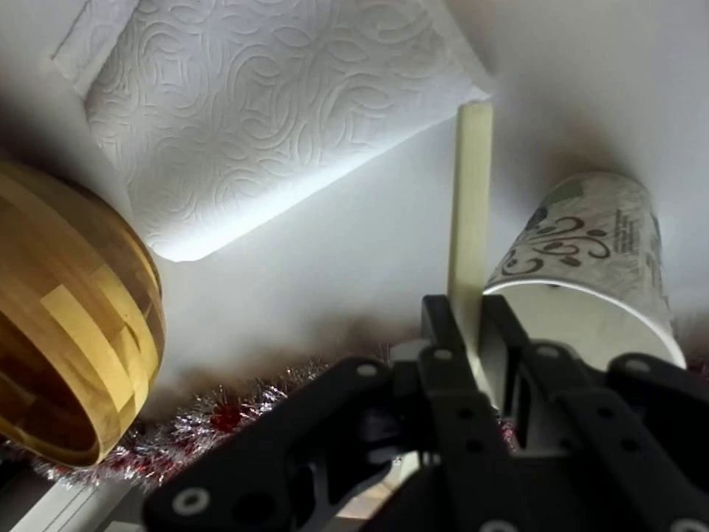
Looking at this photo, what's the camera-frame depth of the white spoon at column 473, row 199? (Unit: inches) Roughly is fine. 6 inches.
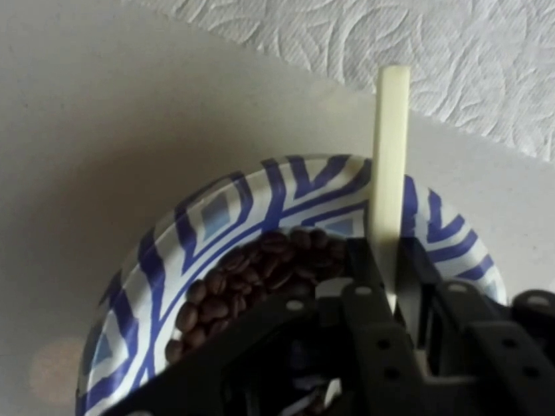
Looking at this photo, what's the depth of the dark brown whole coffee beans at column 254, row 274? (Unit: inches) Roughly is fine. 7 inches.
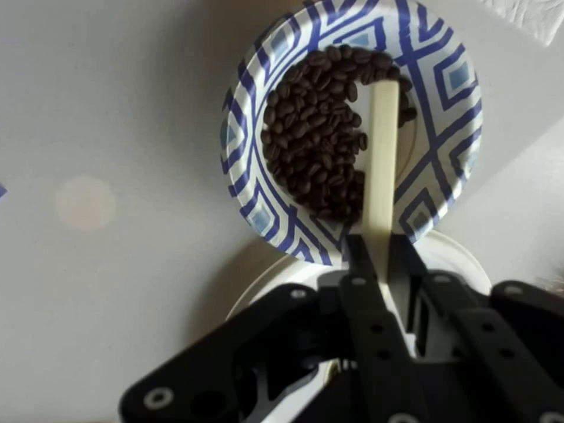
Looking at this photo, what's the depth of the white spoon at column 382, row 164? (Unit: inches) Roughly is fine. 6 inches.
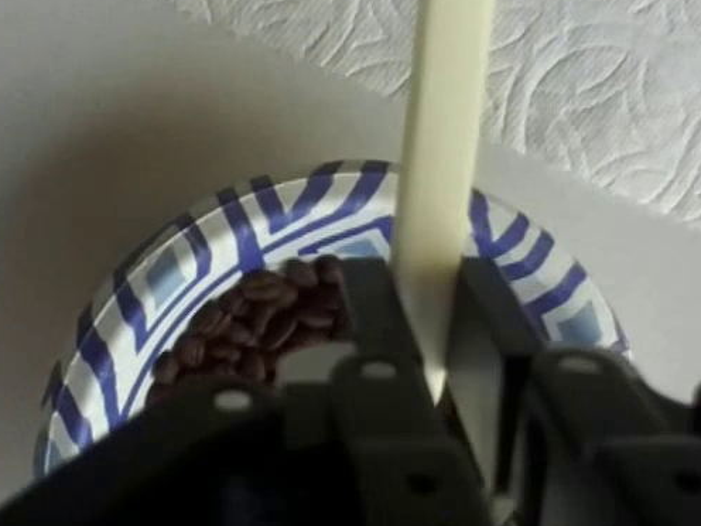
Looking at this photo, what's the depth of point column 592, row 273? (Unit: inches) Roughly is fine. 12 inches.
